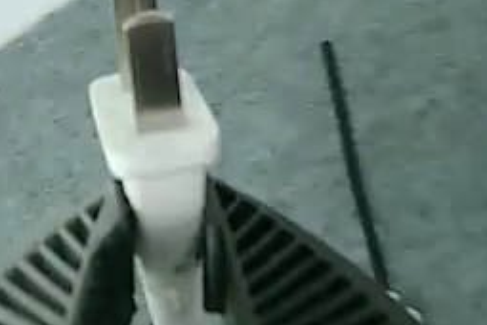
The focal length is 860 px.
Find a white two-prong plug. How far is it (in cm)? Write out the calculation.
Location: (157, 129)
Opposite edges: (113, 176), (218, 147)
Size in pixels = √((218 − 113)² + (176 − 147)²) = 109 px
True size ≈ 1.4 cm
Distance = focal length × true size / size in pixels = 860 × 1.4 / 109 = 11.0 cm
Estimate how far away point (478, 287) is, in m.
0.355
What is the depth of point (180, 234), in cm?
12.2
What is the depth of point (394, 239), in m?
0.375
